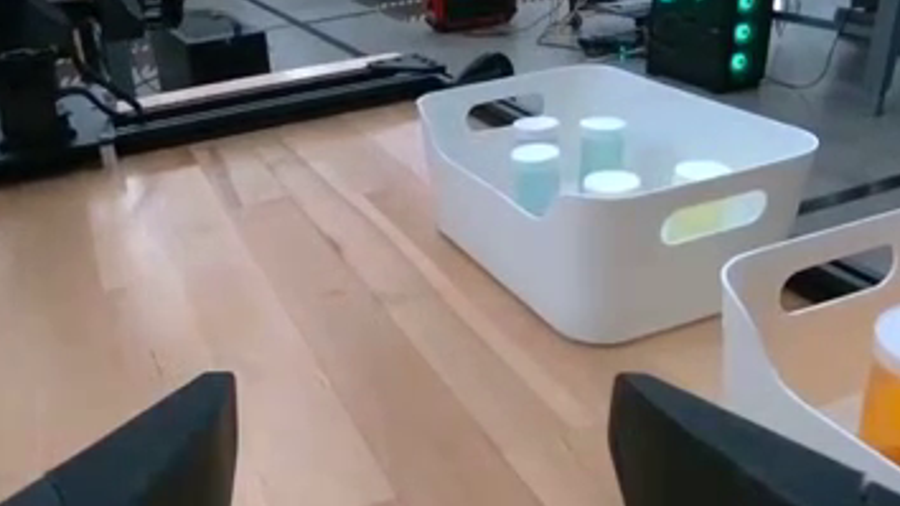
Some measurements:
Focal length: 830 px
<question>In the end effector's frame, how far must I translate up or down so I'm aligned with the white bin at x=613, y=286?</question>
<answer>It's 8.0 centimetres down in the gripper's frame.</answer>
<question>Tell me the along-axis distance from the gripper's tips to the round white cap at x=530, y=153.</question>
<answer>About 37.4 centimetres.</answer>
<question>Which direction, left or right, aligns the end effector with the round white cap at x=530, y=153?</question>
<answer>Right.</answer>
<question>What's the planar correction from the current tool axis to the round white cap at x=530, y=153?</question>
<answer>You'd move 9.3 centimetres right and 4.3 centimetres down.</answer>
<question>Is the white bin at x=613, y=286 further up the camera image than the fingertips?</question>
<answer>Yes.</answer>
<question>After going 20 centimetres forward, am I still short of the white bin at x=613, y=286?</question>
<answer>Yes.</answer>
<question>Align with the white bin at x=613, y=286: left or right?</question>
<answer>Hmm, right.</answer>
